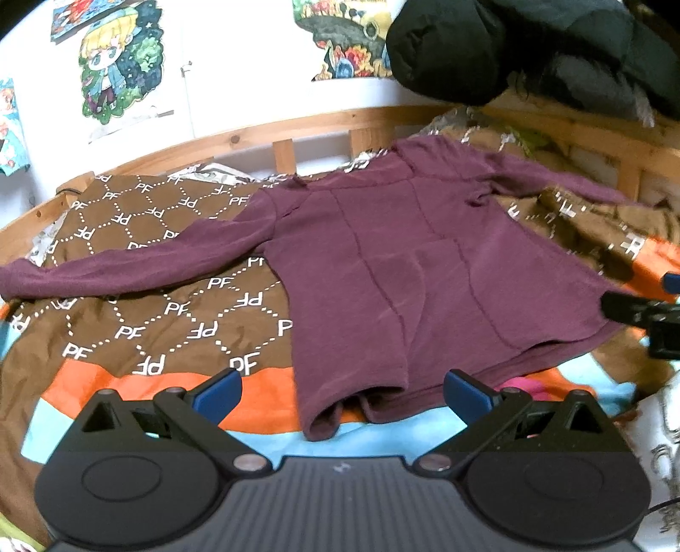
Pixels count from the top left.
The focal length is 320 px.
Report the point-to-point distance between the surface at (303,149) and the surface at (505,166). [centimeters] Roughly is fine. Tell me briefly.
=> It comes to 47 centimetres.
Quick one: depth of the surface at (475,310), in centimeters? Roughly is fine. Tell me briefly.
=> About 30 centimetres from the camera.
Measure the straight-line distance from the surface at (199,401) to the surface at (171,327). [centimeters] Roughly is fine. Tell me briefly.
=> It comes to 28 centimetres.
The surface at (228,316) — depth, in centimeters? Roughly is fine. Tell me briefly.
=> Depth: 34 centimetres.
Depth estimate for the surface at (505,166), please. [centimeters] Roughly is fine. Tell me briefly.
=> Its depth is about 48 centimetres.
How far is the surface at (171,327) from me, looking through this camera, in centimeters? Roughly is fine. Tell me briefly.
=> Depth: 33 centimetres.
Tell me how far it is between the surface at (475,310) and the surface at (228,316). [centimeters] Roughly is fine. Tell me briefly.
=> Looks like 27 centimetres.
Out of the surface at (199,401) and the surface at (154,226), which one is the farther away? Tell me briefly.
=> I think the surface at (154,226).
